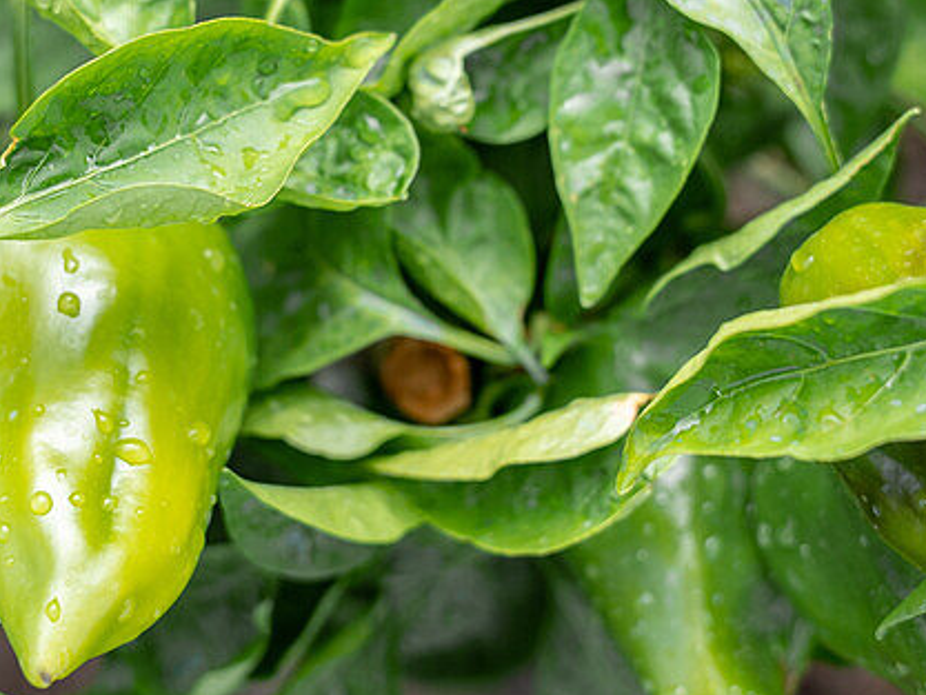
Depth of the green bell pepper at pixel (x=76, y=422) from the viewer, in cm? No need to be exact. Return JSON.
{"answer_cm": 36}

